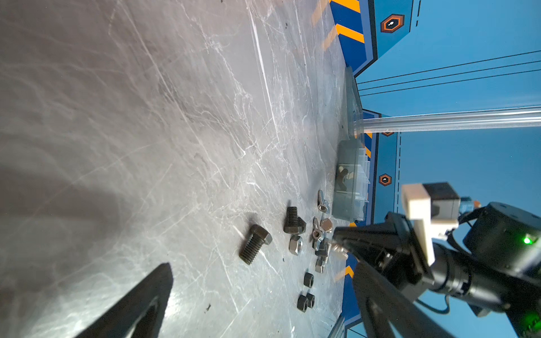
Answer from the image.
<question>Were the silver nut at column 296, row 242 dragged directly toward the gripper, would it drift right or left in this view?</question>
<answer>left</answer>
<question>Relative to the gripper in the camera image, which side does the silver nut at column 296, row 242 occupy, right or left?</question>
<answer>right</answer>
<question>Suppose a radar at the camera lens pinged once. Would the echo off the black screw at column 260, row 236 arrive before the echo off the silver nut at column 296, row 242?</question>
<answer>yes</answer>
